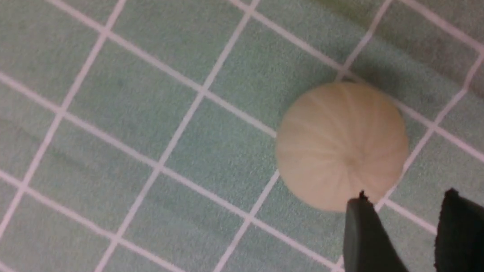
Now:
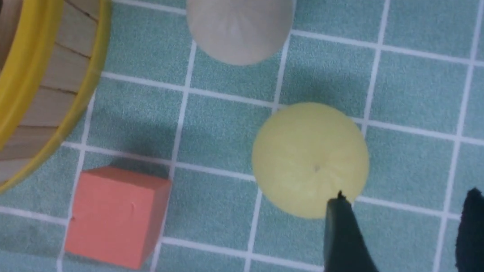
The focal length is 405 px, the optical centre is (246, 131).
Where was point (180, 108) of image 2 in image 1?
out of view
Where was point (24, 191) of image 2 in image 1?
out of view
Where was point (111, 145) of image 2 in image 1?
out of view
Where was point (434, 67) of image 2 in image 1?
out of view
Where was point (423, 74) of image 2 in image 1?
out of view
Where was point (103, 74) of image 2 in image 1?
out of view
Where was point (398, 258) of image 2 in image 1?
out of view
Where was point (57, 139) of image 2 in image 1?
out of view
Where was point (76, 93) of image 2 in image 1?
out of view
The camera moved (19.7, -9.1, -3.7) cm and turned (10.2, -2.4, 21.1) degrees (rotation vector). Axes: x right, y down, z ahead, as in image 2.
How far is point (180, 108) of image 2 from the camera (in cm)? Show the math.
In image 1: out of view, so can't triangulate
Estimated depth ≈ 22.2 cm
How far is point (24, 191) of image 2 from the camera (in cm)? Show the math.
In image 1: out of view, so can't triangulate
Estimated depth ≈ 22.3 cm
